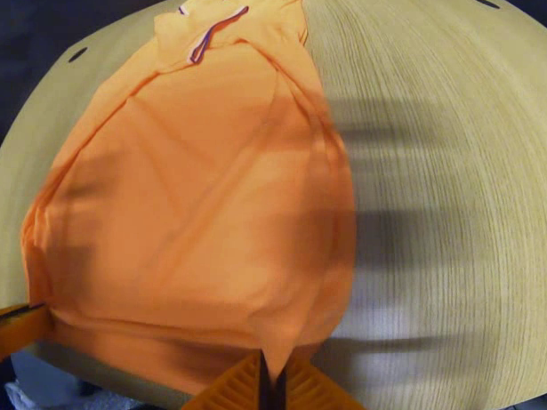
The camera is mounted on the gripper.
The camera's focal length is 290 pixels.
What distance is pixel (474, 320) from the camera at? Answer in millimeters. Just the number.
125
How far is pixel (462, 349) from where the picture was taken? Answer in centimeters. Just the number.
12.1
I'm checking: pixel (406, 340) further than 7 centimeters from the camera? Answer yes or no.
yes
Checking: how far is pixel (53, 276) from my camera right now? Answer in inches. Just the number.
8.2
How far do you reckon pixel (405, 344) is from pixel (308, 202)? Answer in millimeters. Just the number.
114
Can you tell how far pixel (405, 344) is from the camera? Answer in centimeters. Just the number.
13.2
